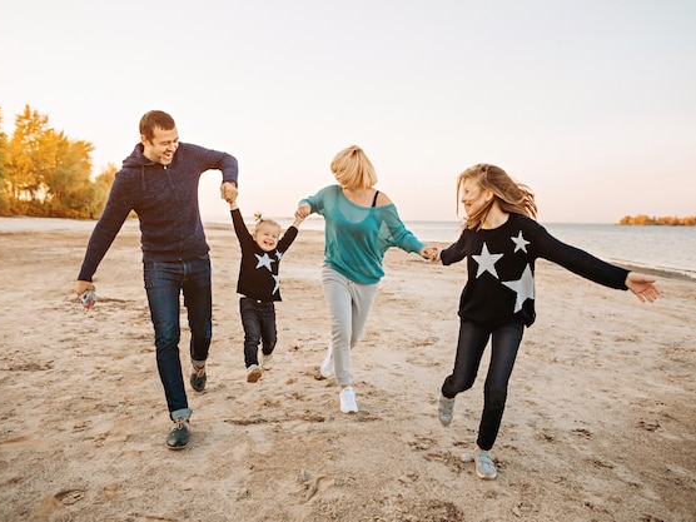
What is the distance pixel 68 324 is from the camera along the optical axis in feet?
21.8

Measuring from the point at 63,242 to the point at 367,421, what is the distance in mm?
19970

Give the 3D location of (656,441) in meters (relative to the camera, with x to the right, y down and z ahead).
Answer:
(2.60, 1.52, 3.74)

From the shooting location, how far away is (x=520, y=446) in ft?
11.8

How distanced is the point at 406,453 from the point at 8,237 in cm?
2299

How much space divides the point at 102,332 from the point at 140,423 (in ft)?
10.3

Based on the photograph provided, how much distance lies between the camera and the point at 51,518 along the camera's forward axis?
258 cm

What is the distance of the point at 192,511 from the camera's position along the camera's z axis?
8.75 ft

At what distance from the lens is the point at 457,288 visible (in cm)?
1189

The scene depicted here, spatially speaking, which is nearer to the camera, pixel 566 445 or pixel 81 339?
pixel 566 445

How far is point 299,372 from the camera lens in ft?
17.0

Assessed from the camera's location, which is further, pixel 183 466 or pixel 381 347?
pixel 381 347

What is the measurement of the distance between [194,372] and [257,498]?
6.40 feet

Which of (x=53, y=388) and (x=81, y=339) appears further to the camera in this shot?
(x=81, y=339)

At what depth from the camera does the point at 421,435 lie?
3.73 m

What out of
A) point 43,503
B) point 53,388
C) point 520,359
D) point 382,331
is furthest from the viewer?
point 382,331

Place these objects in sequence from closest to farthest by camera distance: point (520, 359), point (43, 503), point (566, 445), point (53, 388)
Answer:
point (43, 503) → point (566, 445) → point (53, 388) → point (520, 359)

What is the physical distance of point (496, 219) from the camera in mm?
3287

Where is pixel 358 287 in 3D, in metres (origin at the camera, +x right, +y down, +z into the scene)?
(0.10, 0.24, 4.14)

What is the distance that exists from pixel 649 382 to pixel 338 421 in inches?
151

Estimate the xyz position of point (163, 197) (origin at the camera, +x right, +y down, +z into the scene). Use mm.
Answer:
(-1460, -505, 3586)

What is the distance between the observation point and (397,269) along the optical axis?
15.5 m

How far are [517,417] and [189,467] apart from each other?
9.37 ft
